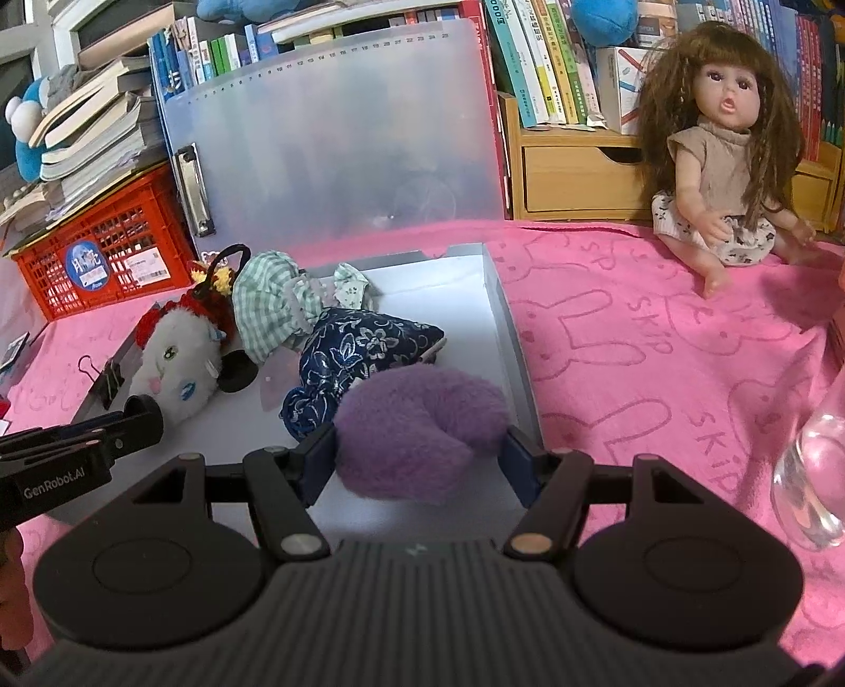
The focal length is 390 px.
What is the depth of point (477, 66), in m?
0.286
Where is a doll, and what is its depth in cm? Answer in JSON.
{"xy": [729, 158], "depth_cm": 23.7}
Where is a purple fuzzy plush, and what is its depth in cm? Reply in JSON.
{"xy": [423, 418], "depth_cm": 12.9}
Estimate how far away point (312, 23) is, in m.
0.282
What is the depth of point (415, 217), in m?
0.369
